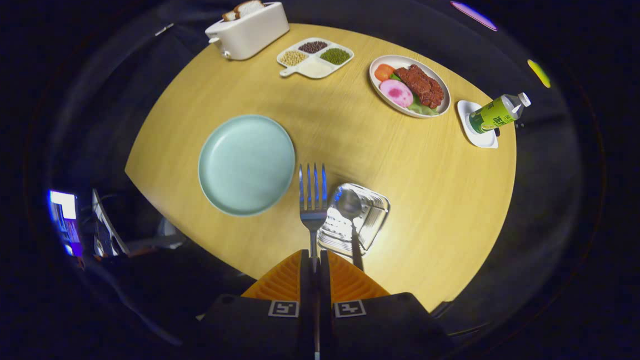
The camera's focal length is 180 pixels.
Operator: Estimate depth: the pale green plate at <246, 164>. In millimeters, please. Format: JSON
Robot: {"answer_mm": 332}
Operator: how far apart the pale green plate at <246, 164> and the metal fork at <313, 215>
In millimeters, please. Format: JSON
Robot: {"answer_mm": 236}
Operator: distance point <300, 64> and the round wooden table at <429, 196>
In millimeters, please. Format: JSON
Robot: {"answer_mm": 427}
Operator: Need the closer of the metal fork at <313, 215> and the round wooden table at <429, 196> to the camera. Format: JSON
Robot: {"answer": "metal fork"}
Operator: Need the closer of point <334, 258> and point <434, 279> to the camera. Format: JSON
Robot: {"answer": "point <334, 258>"}
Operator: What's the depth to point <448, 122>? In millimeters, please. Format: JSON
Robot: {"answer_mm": 320}
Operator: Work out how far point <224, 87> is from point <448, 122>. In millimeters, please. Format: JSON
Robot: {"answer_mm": 550}
